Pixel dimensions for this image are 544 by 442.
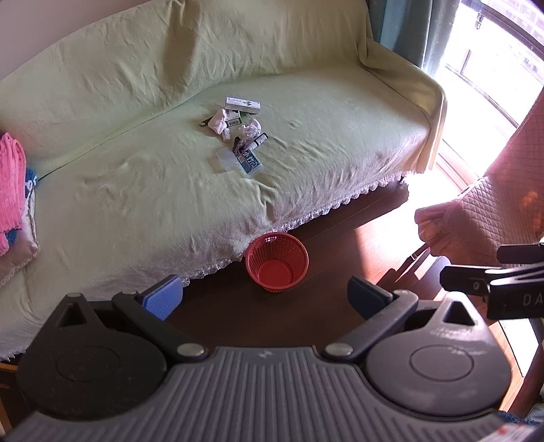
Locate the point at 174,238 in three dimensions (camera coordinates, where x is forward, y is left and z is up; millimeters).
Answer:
(665, 254, -52)

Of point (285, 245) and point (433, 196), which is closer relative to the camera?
point (285, 245)

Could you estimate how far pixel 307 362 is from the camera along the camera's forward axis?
5.7 cm

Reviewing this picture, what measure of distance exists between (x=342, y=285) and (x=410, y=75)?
39.96 inches

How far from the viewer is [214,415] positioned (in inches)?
1.56

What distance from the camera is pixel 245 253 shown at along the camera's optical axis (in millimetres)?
890

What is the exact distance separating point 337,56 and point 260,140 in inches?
28.00

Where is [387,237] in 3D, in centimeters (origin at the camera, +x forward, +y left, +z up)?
(110.1, -57.6, -8.5)

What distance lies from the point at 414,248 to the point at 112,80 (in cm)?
147.0

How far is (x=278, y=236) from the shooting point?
91.9cm

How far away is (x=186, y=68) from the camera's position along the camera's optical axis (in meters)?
0.778

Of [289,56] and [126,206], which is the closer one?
[126,206]

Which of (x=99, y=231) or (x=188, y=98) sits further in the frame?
(x=188, y=98)

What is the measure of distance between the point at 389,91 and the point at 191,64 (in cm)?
87.5

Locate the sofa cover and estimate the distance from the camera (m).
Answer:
(323, 143), 0.808 m

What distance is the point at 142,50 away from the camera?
0.648 meters

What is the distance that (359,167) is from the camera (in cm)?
86.2

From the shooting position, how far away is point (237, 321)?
921 millimetres
